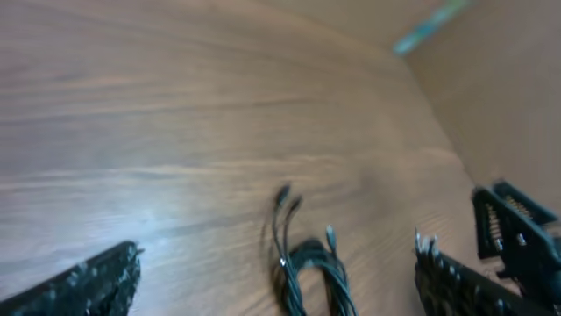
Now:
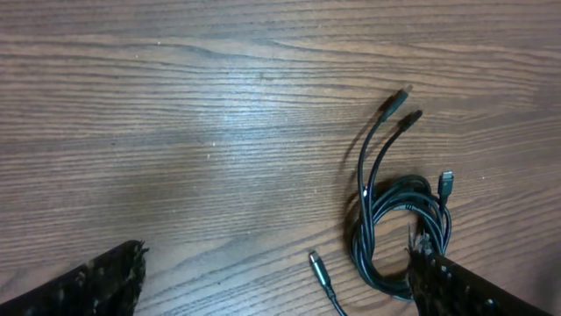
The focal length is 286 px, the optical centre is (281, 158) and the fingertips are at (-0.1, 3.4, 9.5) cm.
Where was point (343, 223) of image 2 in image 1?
[273, 289]
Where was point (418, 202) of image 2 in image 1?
[318, 257]
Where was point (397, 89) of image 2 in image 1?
[282, 186]
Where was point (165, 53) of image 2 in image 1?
[120, 178]
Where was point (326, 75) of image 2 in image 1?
[236, 182]
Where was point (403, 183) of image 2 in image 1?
[305, 246]
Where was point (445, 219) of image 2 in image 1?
[340, 266]
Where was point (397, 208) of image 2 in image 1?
[307, 266]
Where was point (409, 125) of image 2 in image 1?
[297, 207]
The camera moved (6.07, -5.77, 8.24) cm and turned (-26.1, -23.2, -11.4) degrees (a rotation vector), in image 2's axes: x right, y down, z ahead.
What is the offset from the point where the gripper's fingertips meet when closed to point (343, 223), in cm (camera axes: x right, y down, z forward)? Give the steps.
In image 1: (273, 289)
Lens distortion: small
Corrected for the turn = (273, 289) rotated by (26.1, 23.2, 11.4) degrees = (378, 161)
Disparity in y = 161 - 223 = -62 px
Pixels from centre = 161 - 158 = 3 px
Depth = (focal length · move down - pixels from centre · move ahead) / disparity = (286 · (-5.77) - 3 · 8.24) / (-62) = (-1650.22 - 24.72) / (-62) = -1674.94 / (-62) = 27.0 cm
Right of the camera = (x - centre x) · depth / focal length = (343 - 281) · 27.0 / 286 = 5.9 cm
Down from the camera = (y - centre y) · depth / focal length = (223 - 158) · 27.0 / 286 = 6.1 cm
From the fingertips = (right, down, depth) - fingertips = (5.9, 6.1, 27.0) - (-0.1, 3.4, 9.5) = (6.0, 2.7, 17.5) cm
Between the fingers? no
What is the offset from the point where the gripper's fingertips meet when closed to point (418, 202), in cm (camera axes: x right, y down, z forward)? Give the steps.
In image 1: (318, 257)
Lens distortion: small
Corrected for the turn = (318, 257) rotated by (26.1, 23.2, 11.4) degrees = (435, 144)
Disparity in y = 144 - 202 = -58 px
Pixels from centre = 144 - 158 = -14 px
Depth = (focal length · move down - pixels from centre · move ahead) / disparity = (286 · (-5.77) - (-14) · 8.24) / (-58) = (-1650.22 - (-115.36)) / (-58) = -1534.86 / (-58) = 26.5 cm
Right of the camera ≈ 12.9 cm
Down from the camera ≈ 4.1 cm
From the fingertips = (right, down, depth) - fingertips = (12.9, 4.1, 26.5) - (-0.1, 3.4, 9.5) = (13.0, 0.7, 17.0) cm
Between the fingers? no
